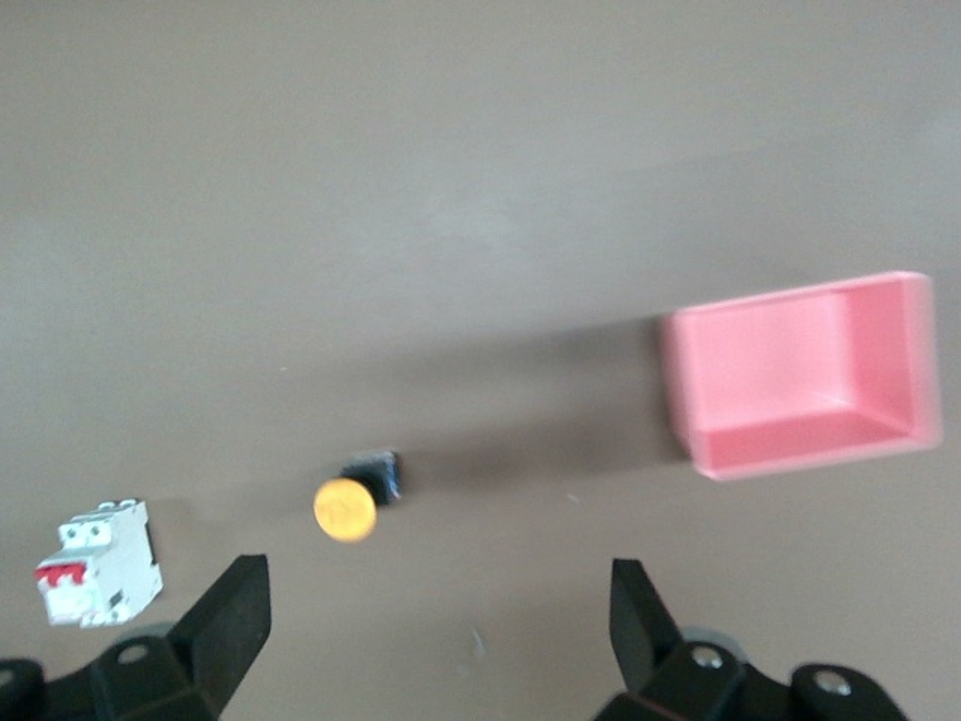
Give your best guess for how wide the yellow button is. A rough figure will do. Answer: 39 millimetres
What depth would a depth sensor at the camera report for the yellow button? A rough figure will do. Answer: 360 millimetres
